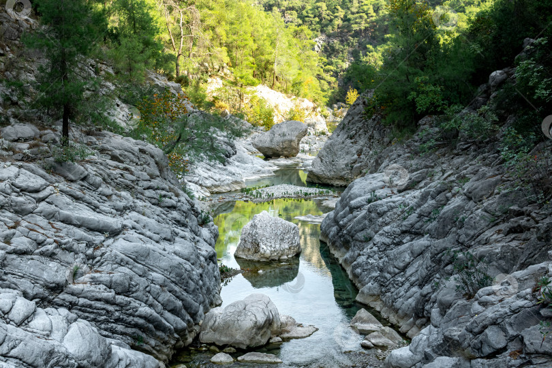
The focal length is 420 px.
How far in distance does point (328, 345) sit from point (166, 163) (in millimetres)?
6884

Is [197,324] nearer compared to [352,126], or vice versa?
[197,324]

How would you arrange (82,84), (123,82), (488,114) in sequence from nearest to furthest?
(82,84)
(488,114)
(123,82)

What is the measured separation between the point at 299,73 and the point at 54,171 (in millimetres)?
60149

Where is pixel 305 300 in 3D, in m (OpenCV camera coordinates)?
(0.88, 3.45, 12.32)

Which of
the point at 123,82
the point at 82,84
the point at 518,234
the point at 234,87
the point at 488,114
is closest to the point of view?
the point at 518,234

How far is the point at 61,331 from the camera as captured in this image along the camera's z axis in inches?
249

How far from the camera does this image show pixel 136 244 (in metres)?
8.73

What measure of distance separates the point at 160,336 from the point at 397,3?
20442mm

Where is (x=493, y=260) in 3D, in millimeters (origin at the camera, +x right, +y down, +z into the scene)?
(4059, 1434, 7770)

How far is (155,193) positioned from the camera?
36.3 ft

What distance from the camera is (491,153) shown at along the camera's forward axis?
1109 centimetres

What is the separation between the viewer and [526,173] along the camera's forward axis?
8461 millimetres

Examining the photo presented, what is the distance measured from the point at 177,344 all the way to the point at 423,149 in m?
10.6

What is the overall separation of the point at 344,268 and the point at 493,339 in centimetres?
859

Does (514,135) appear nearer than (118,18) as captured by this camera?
Yes

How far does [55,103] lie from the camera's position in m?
9.90

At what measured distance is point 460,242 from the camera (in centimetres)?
923

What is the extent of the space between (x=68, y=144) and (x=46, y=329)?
5.04 meters

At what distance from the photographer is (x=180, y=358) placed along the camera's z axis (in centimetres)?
886

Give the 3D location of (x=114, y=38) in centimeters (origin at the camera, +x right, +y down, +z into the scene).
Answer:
(-904, -816, 2330)

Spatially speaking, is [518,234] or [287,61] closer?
[518,234]

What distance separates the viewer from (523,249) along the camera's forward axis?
7.35m
